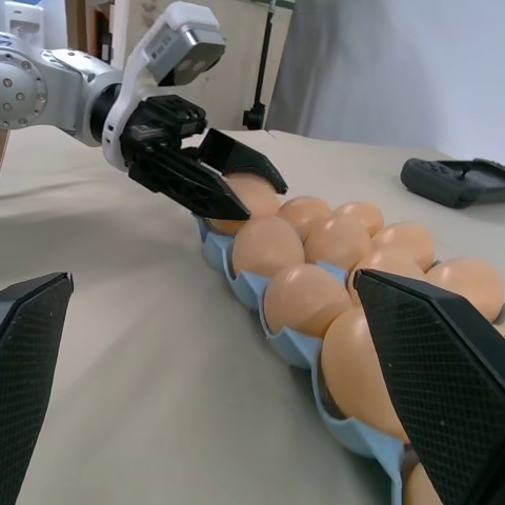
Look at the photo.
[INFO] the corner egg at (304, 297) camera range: 7 inches
